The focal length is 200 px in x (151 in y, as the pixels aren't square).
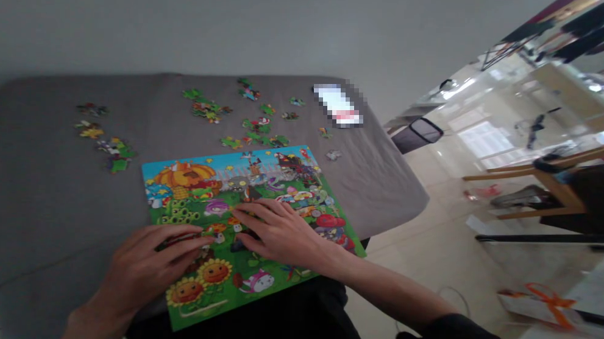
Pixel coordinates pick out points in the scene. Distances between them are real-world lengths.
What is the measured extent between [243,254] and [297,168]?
216mm

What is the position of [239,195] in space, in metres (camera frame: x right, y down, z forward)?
(-0.106, 0.058, 0.317)

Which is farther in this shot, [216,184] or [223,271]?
[216,184]

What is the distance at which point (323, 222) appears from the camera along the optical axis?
1.107 ft

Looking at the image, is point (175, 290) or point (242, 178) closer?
point (175, 290)

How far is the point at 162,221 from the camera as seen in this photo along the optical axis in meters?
0.254

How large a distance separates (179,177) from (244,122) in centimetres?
18.6

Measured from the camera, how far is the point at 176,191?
281 mm

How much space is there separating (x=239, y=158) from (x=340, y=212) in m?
0.227

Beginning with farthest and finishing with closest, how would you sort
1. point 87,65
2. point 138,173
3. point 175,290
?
point 87,65 → point 138,173 → point 175,290

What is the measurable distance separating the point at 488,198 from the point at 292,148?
1.719m

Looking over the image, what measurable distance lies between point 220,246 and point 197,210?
0.080 metres

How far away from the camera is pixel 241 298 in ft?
0.780

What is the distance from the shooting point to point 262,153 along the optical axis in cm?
37.0

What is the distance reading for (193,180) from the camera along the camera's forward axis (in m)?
0.298

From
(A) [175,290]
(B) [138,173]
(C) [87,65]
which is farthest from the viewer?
(C) [87,65]

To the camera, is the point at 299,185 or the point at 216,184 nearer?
the point at 216,184

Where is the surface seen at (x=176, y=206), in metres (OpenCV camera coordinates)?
(-0.188, 0.073, 0.271)

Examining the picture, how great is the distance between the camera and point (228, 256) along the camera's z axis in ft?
0.854

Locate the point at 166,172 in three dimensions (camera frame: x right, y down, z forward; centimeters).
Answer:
(-21.4, 0.7, 29.0)

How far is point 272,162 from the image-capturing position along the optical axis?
36.9 cm

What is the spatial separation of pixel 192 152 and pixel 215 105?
144 millimetres

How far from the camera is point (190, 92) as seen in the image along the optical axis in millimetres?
379
